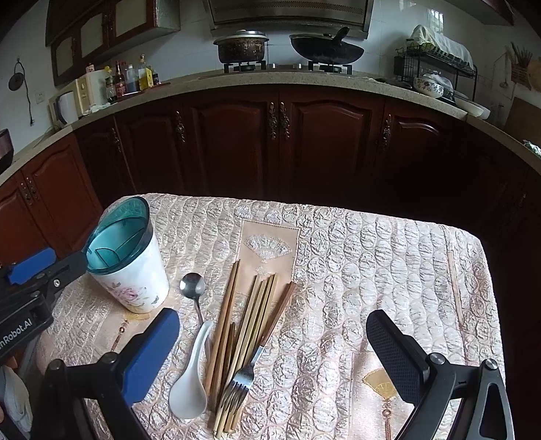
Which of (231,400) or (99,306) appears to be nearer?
(231,400)

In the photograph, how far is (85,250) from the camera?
24.6cm

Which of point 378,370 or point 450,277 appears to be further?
point 450,277

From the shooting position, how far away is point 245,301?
0.316 meters

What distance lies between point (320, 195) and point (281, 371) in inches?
33.62

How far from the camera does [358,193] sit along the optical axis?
3.138 feet

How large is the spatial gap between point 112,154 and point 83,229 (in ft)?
1.780

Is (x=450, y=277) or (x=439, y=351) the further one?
(x=450, y=277)

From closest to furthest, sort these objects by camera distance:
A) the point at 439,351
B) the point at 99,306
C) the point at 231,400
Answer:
the point at 231,400, the point at 439,351, the point at 99,306

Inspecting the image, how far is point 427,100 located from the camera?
2.044 feet

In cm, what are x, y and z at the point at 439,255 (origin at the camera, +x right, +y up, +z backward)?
(30.7, -5.6, -32.1)

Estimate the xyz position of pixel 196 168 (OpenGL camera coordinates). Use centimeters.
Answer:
(-34.7, 24.7, -101.1)

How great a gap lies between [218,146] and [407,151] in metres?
0.807

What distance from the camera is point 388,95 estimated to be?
663mm

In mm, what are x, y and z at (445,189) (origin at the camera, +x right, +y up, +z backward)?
(832, 170, -832)

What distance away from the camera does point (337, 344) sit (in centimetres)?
25.2

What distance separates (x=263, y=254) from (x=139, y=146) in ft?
3.180

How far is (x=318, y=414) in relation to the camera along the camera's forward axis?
17.9cm

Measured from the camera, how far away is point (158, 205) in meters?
0.438

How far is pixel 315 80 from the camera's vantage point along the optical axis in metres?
0.690

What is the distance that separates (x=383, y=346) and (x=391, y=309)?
0.259 m

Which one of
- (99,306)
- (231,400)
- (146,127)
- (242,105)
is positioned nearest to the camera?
(231,400)

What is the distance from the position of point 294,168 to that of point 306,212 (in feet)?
1.942
